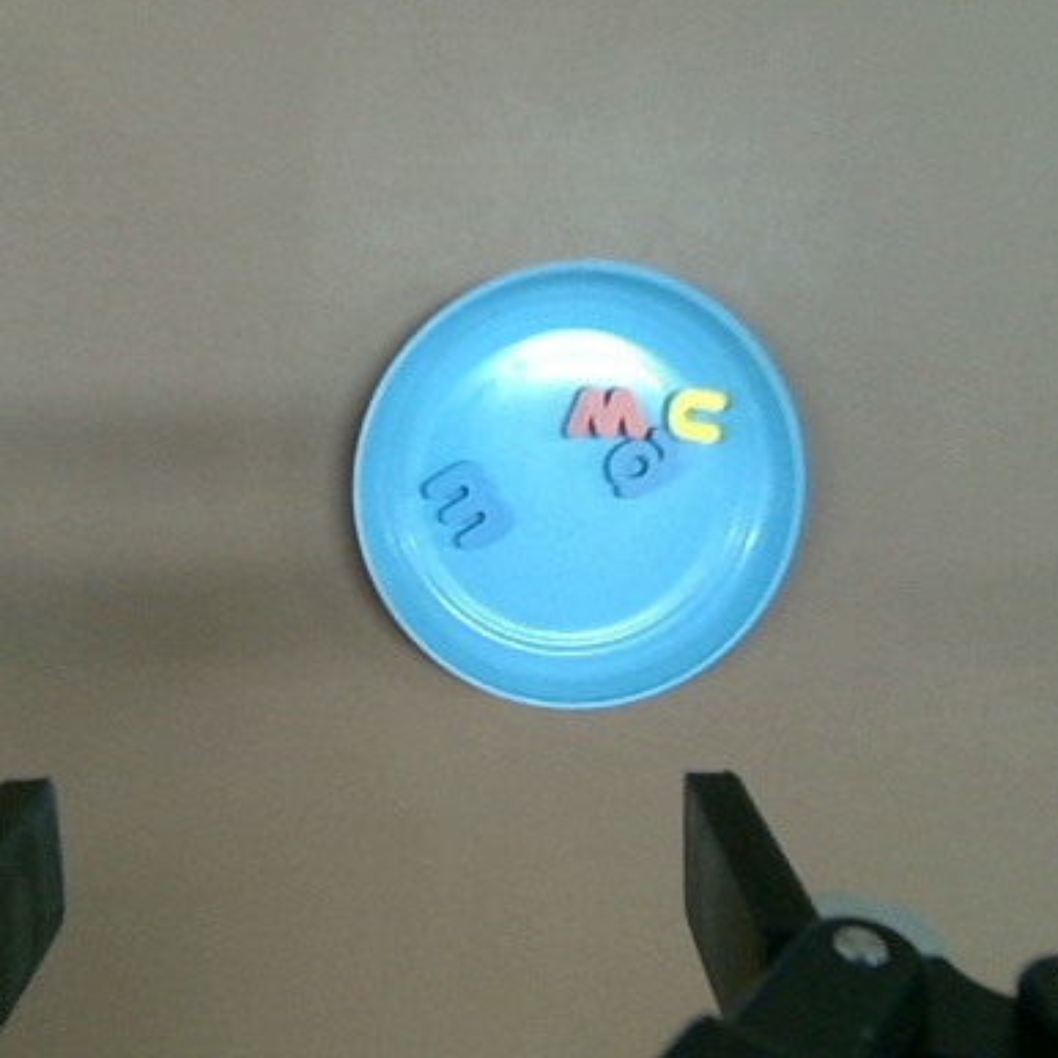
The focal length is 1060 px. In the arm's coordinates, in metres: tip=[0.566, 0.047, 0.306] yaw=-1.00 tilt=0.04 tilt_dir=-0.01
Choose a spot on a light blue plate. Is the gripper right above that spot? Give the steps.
Light blue plate: at (587, 566)
Where the gripper would land: (399, 481)
Error right in the picture ≈ 0.084 m
Error up in the picture ≈ -0.042 m
Picture right, in the arm's axes = (cos(yaw), sin(yaw)) = (cos(-1.00), sin(-1.00)) = (0.540, -0.841)
Picture up, in the arm's axes = (-sin(yaw), cos(yaw)) = (0.841, 0.540)
Move = error right × picture right + error up × picture up = 0.084 × (0.540, -0.841) + (-0.042) × (0.841, 0.540) = (0.010, -0.093) m
Target = tip + move = (0.566, 0.047) + (0.010, -0.093) = (0.576, -0.046) m
Length of the move = √(0.010² + (-0.093)²) = 0.094 m
Lined up (within 0.02 m)? 0.094 ≥ 0.02, so no
